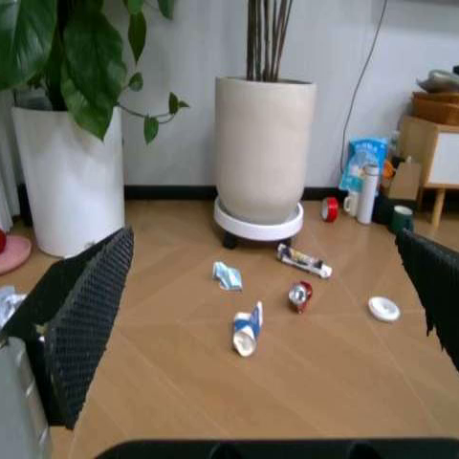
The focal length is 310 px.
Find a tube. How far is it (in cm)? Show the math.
Position in the image: (303, 260)
Opposite edges: (278, 251), (331, 274)
Size in pixels = √((331 − 278)² + (274 − 251)²) = 58 px
Physical size ≈ 21.1 cm
Depth = focal length × physical size ÷ size in pixels = 310 × 21.1 ÷ 58 = 112.8 cm
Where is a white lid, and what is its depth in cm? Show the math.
Position in the image: (384, 308)
Opposite edges: (368, 309), (399, 309)
Size in pixels = 399 − 368 = 31 px
Physical size ≈ 10.0 cm
Depth = focal length × physical size ÷ size in pixels = 310 × 10.0 ÷ 31 = 100.0 cm
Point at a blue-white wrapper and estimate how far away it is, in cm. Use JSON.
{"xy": [246, 331], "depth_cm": 82.4}
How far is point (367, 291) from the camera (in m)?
1.097
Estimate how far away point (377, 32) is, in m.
1.558
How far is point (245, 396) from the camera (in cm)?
73.2
